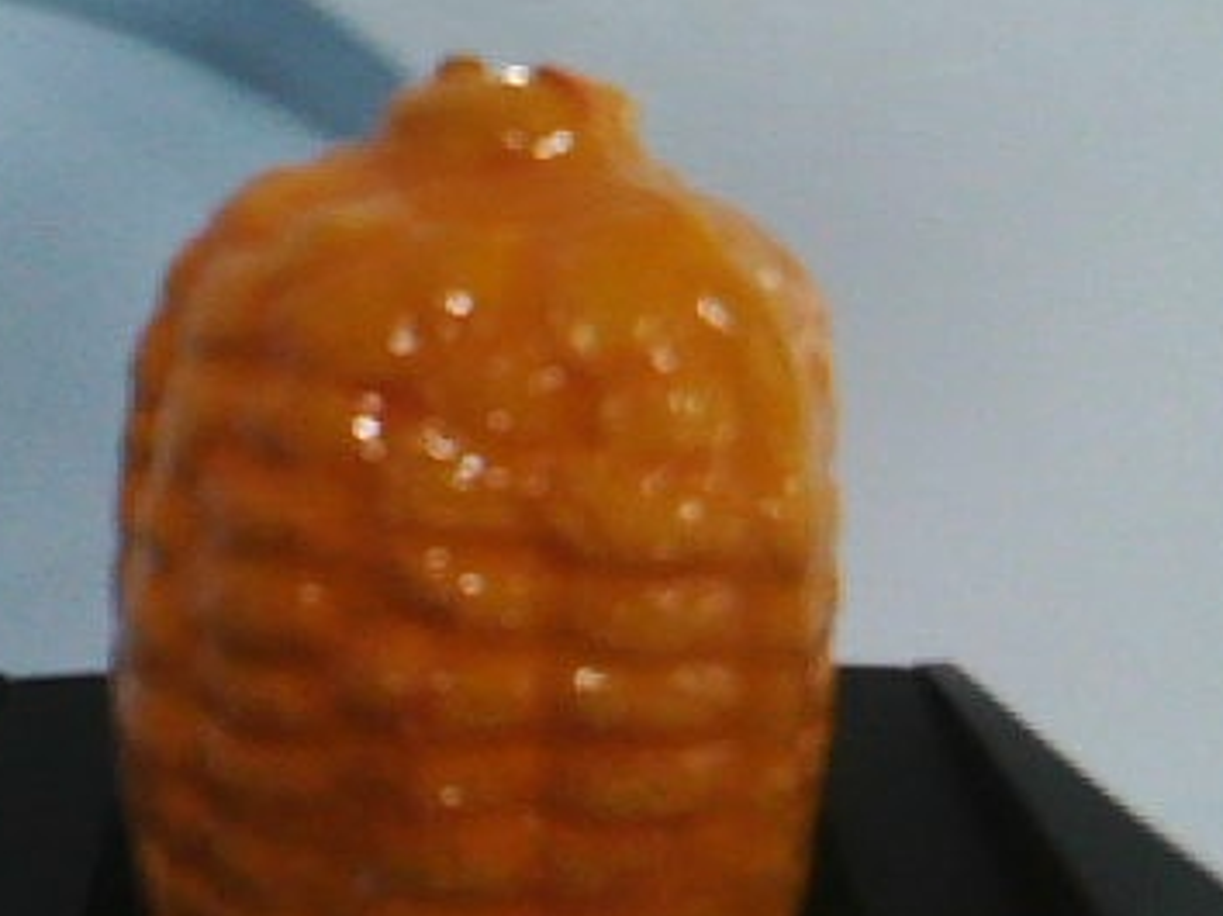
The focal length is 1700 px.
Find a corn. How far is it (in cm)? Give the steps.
Location: (481, 568)
Opposite edges: (122, 634), (827, 634)
Size in pixels = 827 − 122 = 705 px
True size ≈ 3.8 cm
Depth = focal length × true size / size in pixels = 1700 × 3.8 / 705 = 9.2 cm
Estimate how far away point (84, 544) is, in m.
0.19
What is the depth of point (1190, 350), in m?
0.21
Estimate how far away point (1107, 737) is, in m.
0.20
